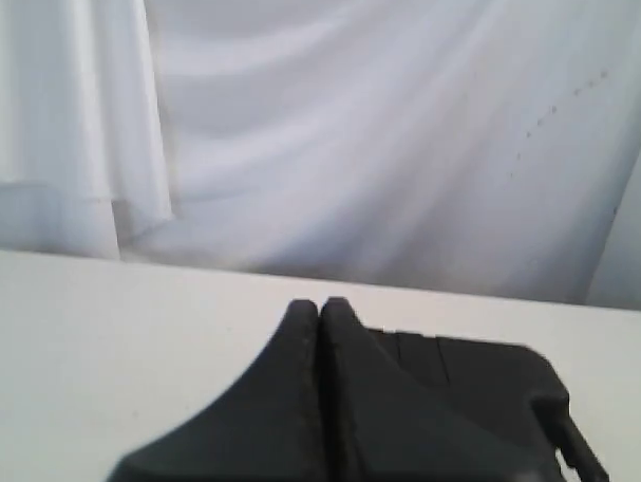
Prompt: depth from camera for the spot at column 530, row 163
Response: 81.9 centimeters.

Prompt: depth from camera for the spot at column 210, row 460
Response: 5.7 centimeters.

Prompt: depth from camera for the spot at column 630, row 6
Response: 73.7 centimeters.

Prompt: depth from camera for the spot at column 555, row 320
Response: 67.9 centimeters.

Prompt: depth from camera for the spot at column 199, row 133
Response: 83.2 centimeters.

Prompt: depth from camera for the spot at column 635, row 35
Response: 74.9 centimeters.

